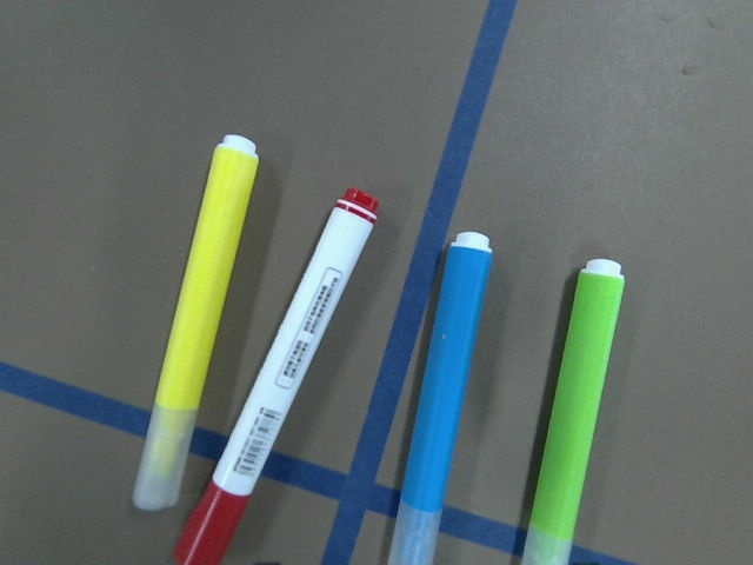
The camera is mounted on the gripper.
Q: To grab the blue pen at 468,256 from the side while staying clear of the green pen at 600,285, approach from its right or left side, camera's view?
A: left
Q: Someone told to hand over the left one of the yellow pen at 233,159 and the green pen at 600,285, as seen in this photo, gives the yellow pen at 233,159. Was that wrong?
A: no
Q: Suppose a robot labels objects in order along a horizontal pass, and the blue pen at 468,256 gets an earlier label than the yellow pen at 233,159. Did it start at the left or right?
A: right
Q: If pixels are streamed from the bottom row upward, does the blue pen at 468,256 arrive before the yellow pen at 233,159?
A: yes
